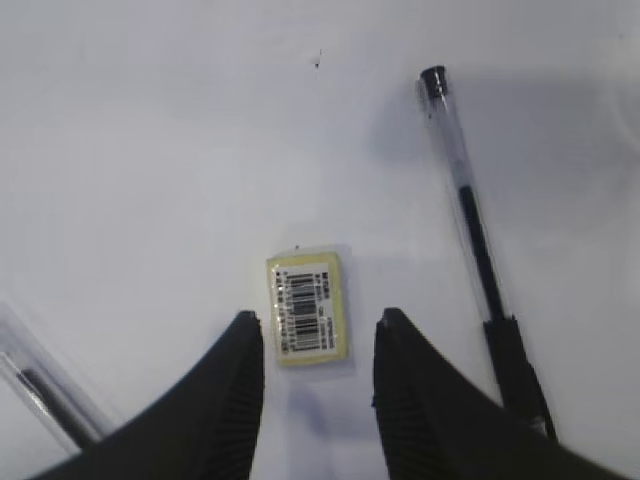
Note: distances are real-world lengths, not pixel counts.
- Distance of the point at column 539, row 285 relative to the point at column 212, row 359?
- 11.7 cm
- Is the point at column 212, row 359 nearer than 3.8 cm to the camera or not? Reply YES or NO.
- NO
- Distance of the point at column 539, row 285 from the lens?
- 16.3 cm
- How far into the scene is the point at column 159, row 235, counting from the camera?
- 15.7 cm
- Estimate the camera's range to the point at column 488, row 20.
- 17.0 cm
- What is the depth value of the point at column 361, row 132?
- 16.4 cm
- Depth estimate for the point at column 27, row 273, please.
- 15.4 cm
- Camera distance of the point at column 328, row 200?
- 16.2 cm
